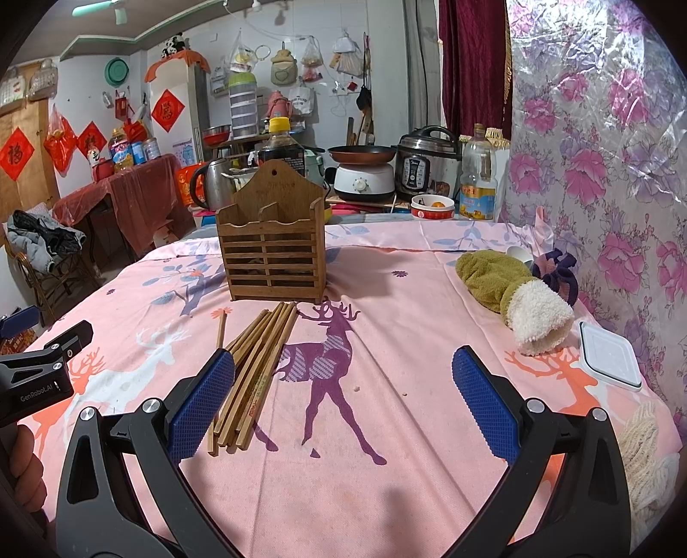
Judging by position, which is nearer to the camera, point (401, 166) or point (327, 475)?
point (327, 475)

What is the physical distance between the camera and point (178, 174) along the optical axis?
1754mm

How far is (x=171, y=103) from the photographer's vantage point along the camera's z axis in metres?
1.674

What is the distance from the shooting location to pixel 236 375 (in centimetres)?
24.6

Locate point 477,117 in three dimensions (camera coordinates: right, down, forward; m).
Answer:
(0.477, -0.562, 0.736)

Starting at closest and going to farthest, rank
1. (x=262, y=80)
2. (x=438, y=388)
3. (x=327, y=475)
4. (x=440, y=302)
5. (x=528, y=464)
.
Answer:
(x=528, y=464) < (x=327, y=475) < (x=438, y=388) < (x=440, y=302) < (x=262, y=80)

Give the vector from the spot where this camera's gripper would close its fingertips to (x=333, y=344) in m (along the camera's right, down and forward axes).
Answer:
(-0.012, 0.041, 0.158)

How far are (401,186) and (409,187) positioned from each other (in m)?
0.042

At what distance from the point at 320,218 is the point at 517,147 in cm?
55.6

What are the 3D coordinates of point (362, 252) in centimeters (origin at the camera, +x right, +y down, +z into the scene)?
(3.5, -4.3, 50.7)

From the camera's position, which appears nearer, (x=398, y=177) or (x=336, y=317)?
(x=336, y=317)

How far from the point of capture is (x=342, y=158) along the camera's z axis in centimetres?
85.2

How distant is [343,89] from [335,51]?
40.1 centimetres

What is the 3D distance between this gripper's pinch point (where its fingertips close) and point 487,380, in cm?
7.1

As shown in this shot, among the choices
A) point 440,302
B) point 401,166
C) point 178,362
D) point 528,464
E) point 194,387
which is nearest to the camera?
point 528,464

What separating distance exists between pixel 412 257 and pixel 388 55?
7.060 ft

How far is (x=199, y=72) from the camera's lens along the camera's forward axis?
1684 mm

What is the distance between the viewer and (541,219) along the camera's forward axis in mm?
496

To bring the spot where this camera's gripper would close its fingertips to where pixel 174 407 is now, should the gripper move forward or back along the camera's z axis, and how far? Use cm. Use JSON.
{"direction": "back", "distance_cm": 6.6}

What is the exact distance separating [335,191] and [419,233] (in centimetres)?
48.9

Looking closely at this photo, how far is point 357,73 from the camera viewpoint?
185.1 centimetres

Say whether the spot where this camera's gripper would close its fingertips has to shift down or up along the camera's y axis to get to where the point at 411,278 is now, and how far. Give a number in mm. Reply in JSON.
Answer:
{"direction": "up", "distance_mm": 30}

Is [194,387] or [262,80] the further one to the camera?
[262,80]

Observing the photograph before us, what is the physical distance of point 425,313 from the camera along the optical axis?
32.6 cm

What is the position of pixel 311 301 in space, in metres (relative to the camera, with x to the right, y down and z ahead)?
(-0.046, 0.038, 0.375)

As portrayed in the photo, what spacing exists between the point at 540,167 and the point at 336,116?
2.116 m

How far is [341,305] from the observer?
0.357 meters
